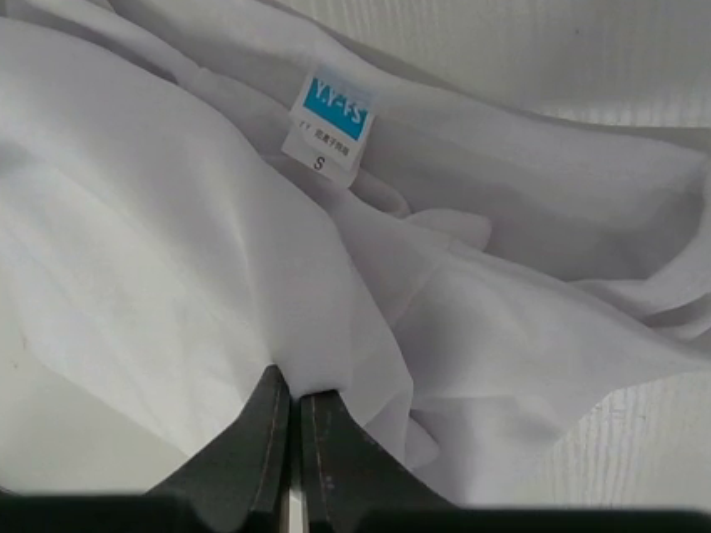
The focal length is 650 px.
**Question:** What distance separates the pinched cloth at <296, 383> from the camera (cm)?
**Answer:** The pinched cloth at <296, 383> sits about 12.6 cm away.

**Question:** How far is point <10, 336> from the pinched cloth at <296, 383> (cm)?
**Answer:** roughly 32.7 cm

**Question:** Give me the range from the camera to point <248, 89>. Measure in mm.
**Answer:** Close to 195 mm.

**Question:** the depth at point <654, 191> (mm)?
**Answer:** Depth: 168 mm.

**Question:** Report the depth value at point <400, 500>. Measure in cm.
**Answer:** Somewhere near 7.5 cm.

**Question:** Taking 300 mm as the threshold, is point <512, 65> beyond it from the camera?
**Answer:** nope

